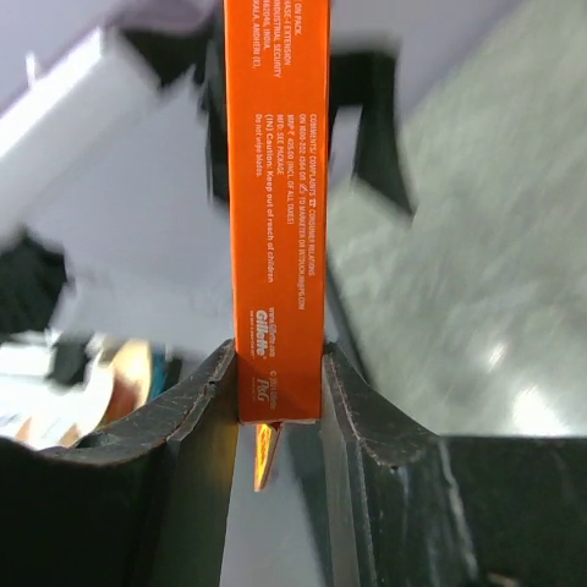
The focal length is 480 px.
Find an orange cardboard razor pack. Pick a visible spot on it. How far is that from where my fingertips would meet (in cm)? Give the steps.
Where the fingertips would meet: at (280, 350), depth ≈ 14.9 cm
Orange cardboard razor pack: at (276, 37), depth ≈ 11.2 cm
Ahead = object depth - fingertip depth = 11.2 - 14.9 = -3.7 cm
Right of the fingertips ≈ 0.0 cm
Down from the fingertips ≈ -7.8 cm
Distance = √(ahead² + right² + down²) = √((-3.7)² + 0.0² + (-7.8)²) = 8.6 cm
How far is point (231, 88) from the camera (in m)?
0.114
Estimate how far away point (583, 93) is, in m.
0.501
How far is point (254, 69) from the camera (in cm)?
11.4
